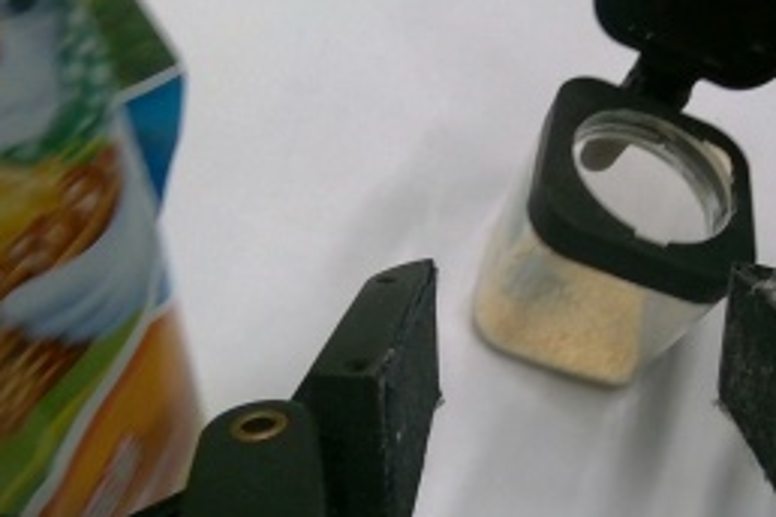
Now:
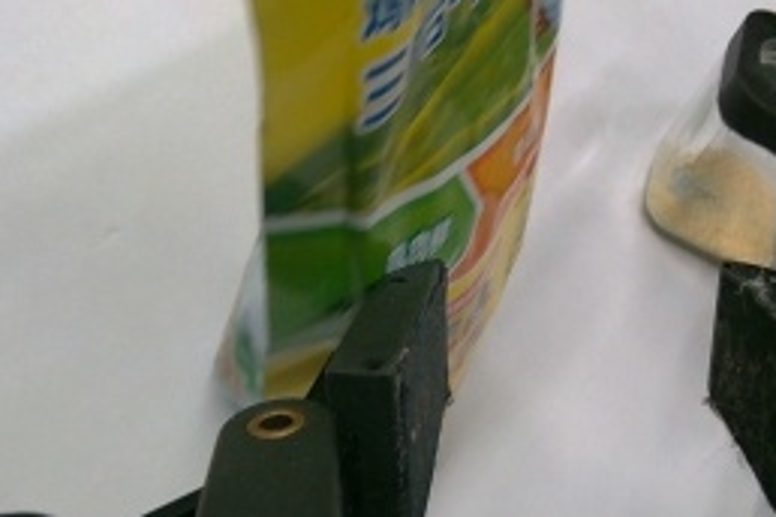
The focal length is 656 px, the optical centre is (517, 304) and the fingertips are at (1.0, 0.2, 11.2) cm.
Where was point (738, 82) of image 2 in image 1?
[546, 196]
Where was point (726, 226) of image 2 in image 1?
[568, 343]
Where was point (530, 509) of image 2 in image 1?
out of view
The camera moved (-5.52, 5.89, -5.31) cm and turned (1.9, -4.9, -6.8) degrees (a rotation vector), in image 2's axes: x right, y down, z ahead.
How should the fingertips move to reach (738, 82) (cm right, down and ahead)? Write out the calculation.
Match in image 1: (546, 196)
Lens distortion: small
With the camera's turn undone = (546, 196) rotated by (-1.9, 4.9, 6.8) degrees = (614, 225)
Parallax in y = 225 - 82 = 143 px
Pixels from centre = 225 - 304 = -79 px
Depth = (focal length * move down - pixels from centre * move ahead) / parallax = (656 * 5.89 - (-79) * (-5.31)) / 143 = (3863.84 - 419.49) / 143 = 3444.35 / 143 = 24.1 cm
Right of the camera = (x - centre x) * depth / focal length = (738 - 517) * 24.1 / 656 = 8.1 cm
Down from the camera = (y - centre y) * depth / focal length = (82 - 304) * 24.1 / 656 = -8.2 cm
Offset = (right, down, depth) - fingertips = (8.1, -8.2, 24.1) - (1.0, 0.2, 11.2) = (7.1, -8.4, 12.9) cm
Is that point where the fingertips would close? no
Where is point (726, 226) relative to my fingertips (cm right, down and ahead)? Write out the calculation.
Match in image 1: (568, 343)
Lens distortion: small
With the camera's turn undone = (568, 343) rotated by (-1.9, 4.9, 6.8) degrees = (619, 375)
Parallax in y = 375 - 226 = 149 px
Pixels from centre = 375 - 304 = 71 px
Depth = (focal length * move down - pixels from centre * move ahead) / parallax = (656 * 5.89 - 71 * (-5.31)) / 149 = (3863.84 - (-377.01)) / 149 = 4240.85 / 149 = 28.5 cm
Right of the camera = (x - centre x) * depth / focal length = (726 - 517) * 28.5 / 656 = 9.1 cm
Down from the camera = (y - centre y) * depth / focal length = (226 - 304) * 28.5 / 656 = -3.4 cm
Offset = (right, down, depth) - fingertips = (9.1, -3.4, 28.5) - (1.0, 0.2, 11.2) = (8.1, -3.6, 17.3) cm
Is that point where the fingertips would close? no
